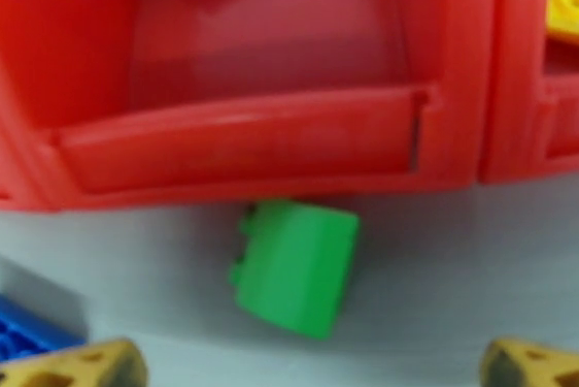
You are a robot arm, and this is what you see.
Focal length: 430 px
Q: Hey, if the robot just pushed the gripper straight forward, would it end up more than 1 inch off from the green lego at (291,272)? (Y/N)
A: N.
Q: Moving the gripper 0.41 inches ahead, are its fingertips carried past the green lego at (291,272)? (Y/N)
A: N.
